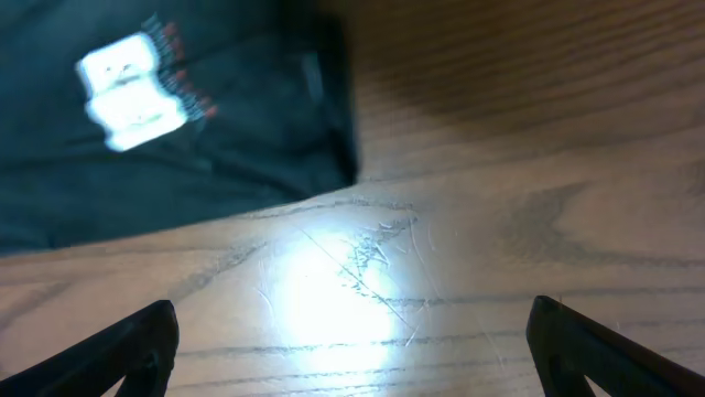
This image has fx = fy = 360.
distance from camera to the white label seen at column 126, row 89?
1. 5 cm 2. 3 cm 3. 17 cm 4. 9 cm
3
Please give distance of pixel column 110, row 175 from the white label seen at column 126, row 89. (Unit: cm) Roughly is fine.
5 cm
Give me the range from the camera to pixel column 637, row 73.
1. 5 cm 2. 15 cm 3. 11 cm 4. 7 cm
2
distance from camera to pixel column 34, row 350?
1. 14 cm 2. 32 cm 3. 22 cm
3
How far is pixel column 110, row 175 from where the picture was taken?
1. 18 cm 2. 9 cm
1
